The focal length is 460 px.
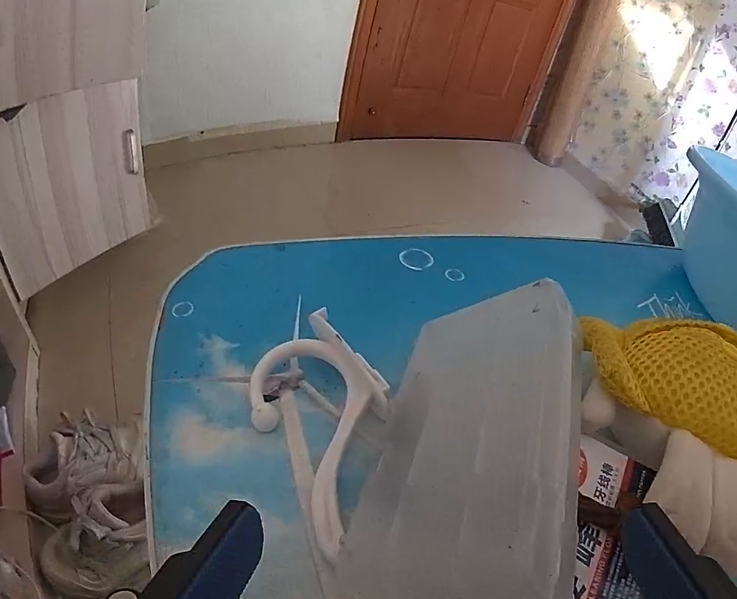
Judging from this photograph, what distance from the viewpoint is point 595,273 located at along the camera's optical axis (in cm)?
27.3

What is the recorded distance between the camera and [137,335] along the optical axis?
2.877 feet

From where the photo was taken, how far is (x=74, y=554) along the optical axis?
0.477m

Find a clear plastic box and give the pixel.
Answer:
(481, 452)

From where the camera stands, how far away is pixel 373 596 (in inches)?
4.42

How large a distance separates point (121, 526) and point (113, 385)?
0.348m

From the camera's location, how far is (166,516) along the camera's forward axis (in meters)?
0.132

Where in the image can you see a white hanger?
(356, 403)

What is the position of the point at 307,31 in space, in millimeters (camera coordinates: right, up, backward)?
(-228, 874, -1295)

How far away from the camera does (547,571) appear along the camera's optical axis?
3.22 inches

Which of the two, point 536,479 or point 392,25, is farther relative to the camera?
point 392,25

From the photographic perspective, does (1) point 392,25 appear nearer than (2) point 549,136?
Yes

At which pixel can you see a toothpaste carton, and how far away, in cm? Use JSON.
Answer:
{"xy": [600, 571], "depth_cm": 10.3}

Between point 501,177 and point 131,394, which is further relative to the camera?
point 501,177

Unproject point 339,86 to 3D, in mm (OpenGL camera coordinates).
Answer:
(-122, 752, -1489)

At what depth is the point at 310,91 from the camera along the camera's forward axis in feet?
4.788

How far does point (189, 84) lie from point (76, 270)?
0.663 m

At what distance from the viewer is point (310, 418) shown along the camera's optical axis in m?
0.169

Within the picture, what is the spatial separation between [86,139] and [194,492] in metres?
0.818

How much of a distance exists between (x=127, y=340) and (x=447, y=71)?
1421 mm
